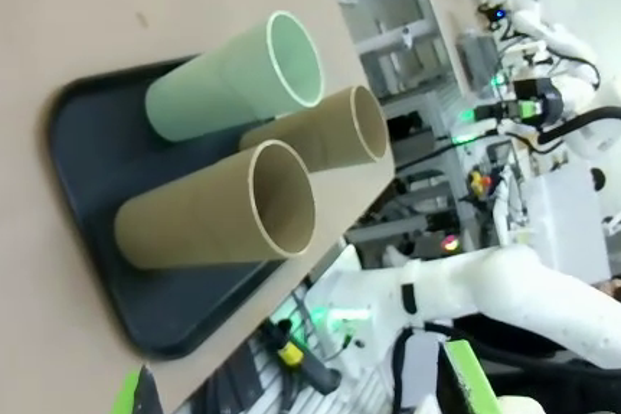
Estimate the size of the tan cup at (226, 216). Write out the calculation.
Physical size ≈ 16.8 cm
Edge pixels: (121, 252), (310, 189)
Size in pixels = sqrt((310 - 121)^2 + (252 - 189)^2) = 199 px
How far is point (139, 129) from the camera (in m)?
0.491
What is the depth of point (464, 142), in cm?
230.3
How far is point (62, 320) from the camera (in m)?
0.375
